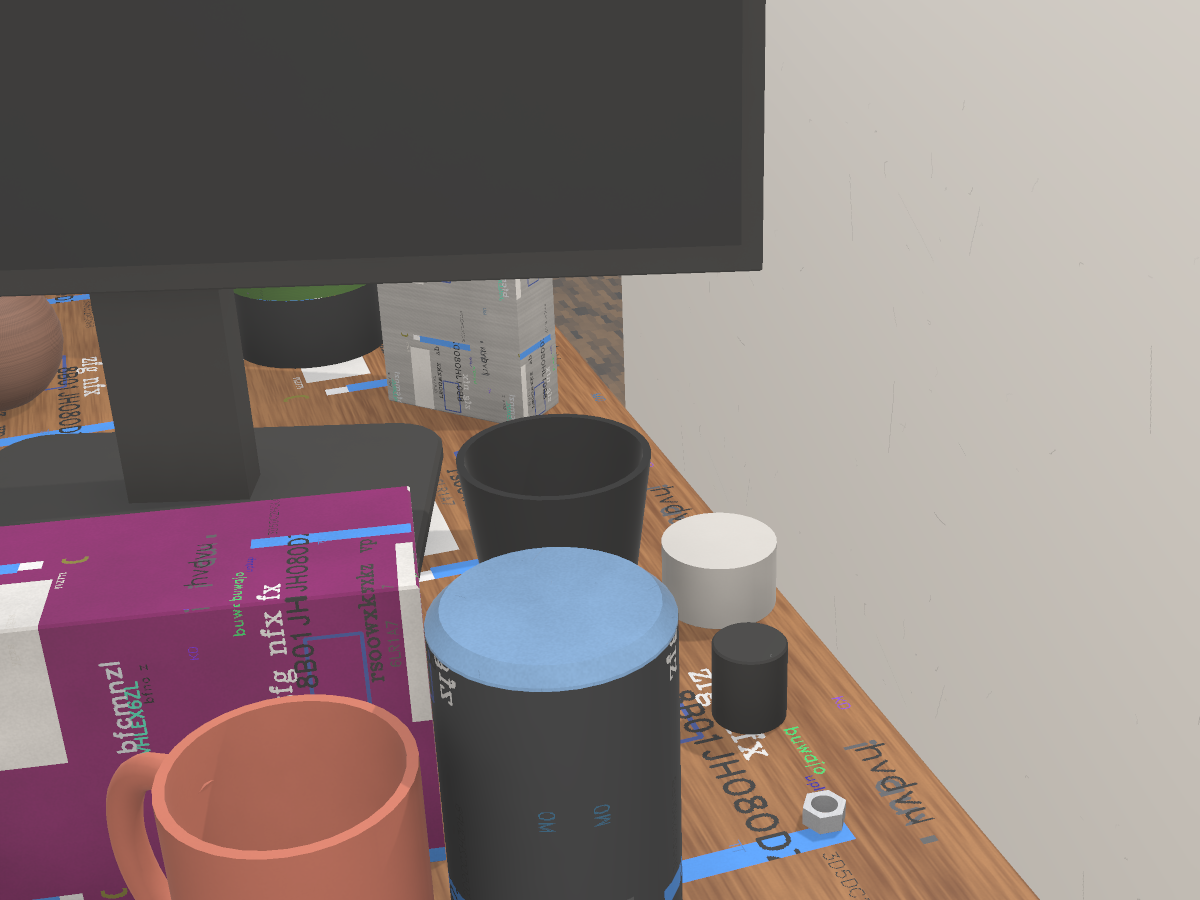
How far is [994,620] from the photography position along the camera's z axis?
863 millimetres

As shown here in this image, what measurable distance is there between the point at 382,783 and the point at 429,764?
6.4 centimetres

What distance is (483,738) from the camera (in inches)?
15.26

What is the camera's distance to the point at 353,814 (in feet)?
1.401

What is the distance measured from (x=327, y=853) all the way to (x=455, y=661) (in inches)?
2.17

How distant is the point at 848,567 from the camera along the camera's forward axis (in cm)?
104.2

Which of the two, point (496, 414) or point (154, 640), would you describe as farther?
point (496, 414)

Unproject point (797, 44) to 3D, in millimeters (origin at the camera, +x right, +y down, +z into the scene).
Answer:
(124, -255, 982)

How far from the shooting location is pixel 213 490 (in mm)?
703

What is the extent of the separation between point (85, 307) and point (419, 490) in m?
0.369

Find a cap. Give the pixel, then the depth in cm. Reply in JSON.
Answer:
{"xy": [720, 569], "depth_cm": 60.1}

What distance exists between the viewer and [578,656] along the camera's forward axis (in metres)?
0.380

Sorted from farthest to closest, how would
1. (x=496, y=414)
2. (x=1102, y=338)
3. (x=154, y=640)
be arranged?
(x=496, y=414) > (x=1102, y=338) > (x=154, y=640)

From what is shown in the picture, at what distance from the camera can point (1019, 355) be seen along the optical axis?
793 mm

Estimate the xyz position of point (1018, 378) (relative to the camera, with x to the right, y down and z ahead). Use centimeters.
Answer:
(21.4, -3.7, 79.7)

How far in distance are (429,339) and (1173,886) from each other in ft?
1.471

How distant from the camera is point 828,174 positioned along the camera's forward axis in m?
0.971

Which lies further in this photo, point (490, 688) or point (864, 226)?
point (864, 226)
